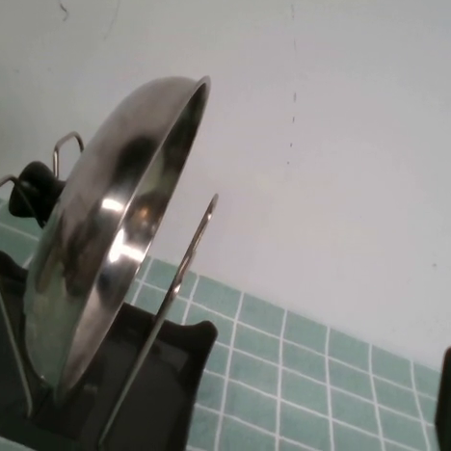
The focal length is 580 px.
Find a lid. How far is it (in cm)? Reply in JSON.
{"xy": [100, 229], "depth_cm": 27.4}
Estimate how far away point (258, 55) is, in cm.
48.2
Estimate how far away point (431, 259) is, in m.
0.573
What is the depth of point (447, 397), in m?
0.112
